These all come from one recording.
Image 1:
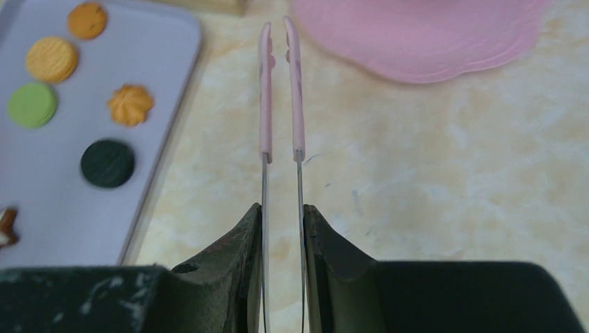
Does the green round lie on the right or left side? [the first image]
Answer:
Left.
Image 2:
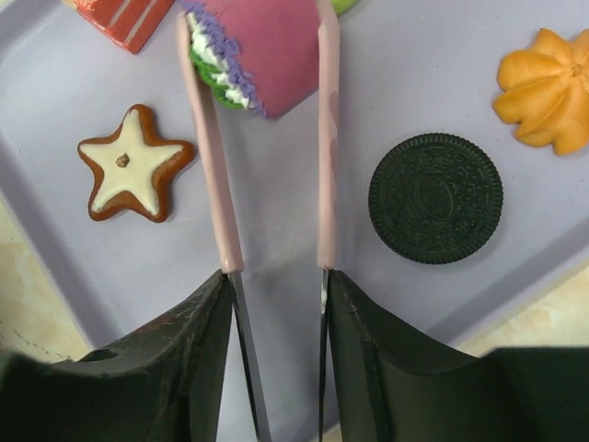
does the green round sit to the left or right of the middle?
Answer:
Right.
